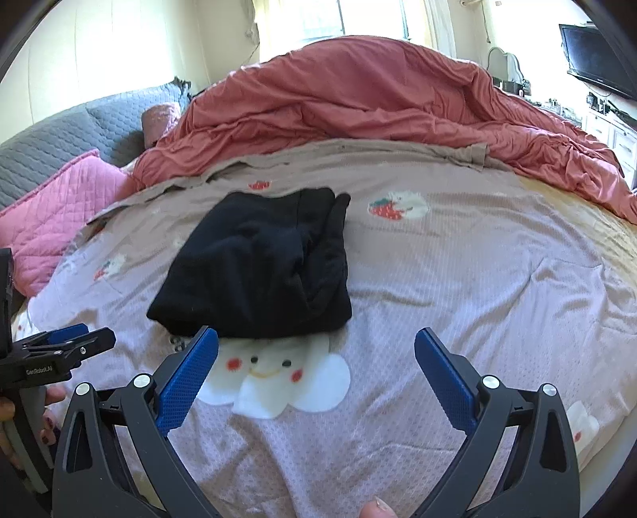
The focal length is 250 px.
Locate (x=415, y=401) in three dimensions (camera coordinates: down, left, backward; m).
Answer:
(0.099, -0.070, -0.142)

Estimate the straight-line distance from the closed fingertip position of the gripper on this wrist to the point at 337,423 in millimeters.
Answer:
76

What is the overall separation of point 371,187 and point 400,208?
9.5cm

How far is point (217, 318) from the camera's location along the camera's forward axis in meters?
0.20

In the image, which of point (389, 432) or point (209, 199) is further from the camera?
point (209, 199)

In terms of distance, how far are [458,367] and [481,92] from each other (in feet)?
2.82

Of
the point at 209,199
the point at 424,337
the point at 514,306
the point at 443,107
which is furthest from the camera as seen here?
the point at 443,107

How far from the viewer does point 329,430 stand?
0.14 meters

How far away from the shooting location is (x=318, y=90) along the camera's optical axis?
0.55 meters

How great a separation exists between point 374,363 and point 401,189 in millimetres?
316

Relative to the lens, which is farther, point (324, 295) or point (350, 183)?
point (350, 183)

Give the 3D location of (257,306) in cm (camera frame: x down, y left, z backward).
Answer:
(3.7, 4.9, -19.8)

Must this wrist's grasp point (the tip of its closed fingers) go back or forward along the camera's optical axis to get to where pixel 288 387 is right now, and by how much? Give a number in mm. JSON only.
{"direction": "forward", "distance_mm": 39}

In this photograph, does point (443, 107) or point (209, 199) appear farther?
point (443, 107)

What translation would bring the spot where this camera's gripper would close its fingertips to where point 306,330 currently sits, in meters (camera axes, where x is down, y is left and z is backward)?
(0.021, 0.010, -0.069)

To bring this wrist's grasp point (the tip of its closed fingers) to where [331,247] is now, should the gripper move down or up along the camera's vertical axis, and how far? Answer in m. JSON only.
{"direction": "up", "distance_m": 0.051}

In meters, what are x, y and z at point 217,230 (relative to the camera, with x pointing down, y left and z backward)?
(-0.038, 0.118, -0.273)

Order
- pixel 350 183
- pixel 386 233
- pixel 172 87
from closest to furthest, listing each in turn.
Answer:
pixel 386 233
pixel 350 183
pixel 172 87

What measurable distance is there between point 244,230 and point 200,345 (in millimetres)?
189

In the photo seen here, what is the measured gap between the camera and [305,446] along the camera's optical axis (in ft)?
0.42

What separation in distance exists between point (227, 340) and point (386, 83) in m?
0.73

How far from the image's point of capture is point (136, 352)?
7.93 inches

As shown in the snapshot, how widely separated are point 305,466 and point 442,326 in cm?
15.6

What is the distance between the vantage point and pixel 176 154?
0.63 meters

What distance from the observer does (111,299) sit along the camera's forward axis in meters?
0.29

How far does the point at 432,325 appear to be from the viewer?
189 mm

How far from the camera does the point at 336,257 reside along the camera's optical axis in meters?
0.23
